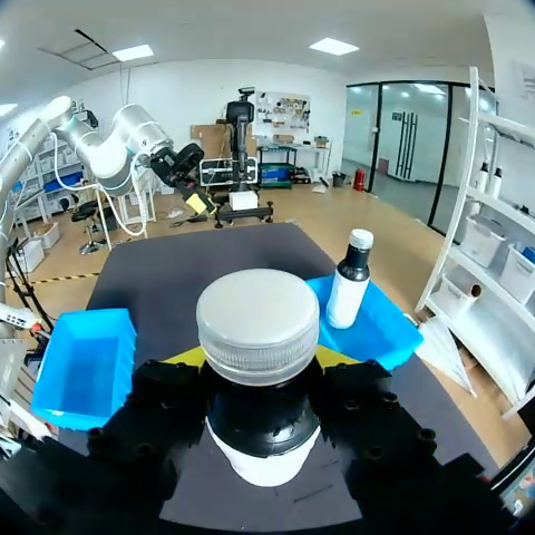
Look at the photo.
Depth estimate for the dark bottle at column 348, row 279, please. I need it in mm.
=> The camera is 391 millimetres from the dark bottle at column 348, row 279.
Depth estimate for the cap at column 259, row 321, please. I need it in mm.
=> The camera is 75 millimetres from the cap at column 259, row 321.
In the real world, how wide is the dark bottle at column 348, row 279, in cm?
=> Maybe 6.3 centimetres.
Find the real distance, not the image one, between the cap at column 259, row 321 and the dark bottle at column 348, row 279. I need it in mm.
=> Roughly 344 millimetres in a straight line.
